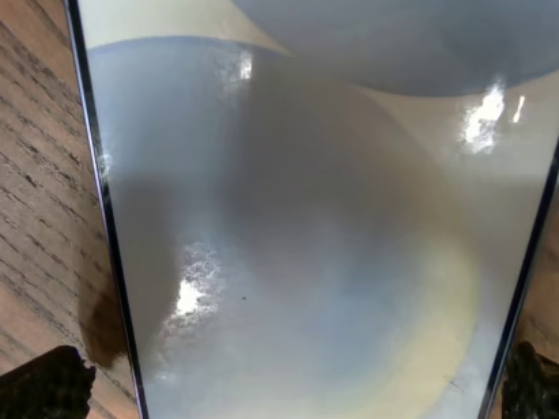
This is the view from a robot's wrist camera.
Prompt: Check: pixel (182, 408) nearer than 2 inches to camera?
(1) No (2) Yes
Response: (1) No

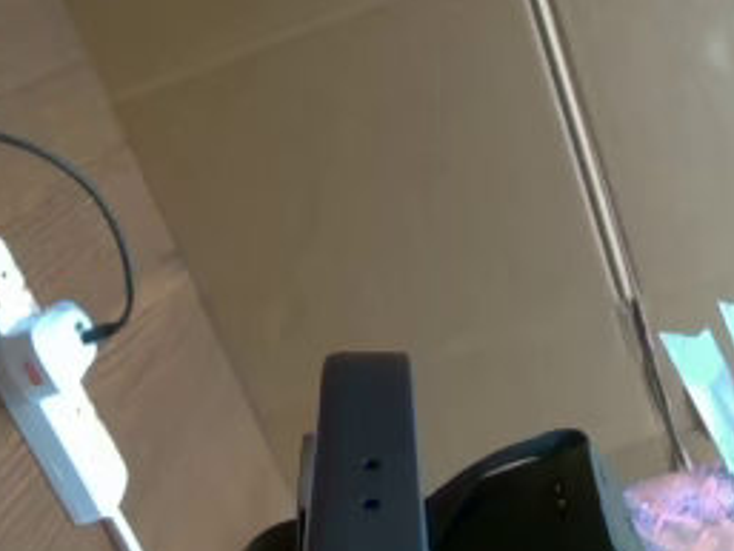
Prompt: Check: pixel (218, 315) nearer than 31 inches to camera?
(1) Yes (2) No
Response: (2) No

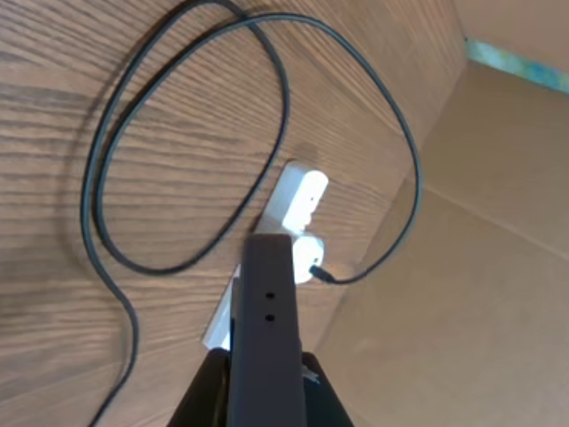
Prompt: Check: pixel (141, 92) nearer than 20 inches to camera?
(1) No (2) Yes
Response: (2) Yes

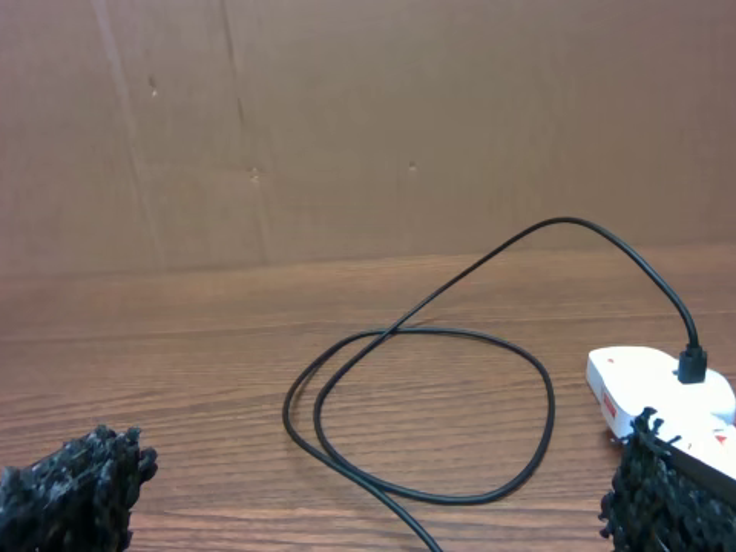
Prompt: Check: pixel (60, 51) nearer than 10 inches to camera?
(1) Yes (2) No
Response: (2) No

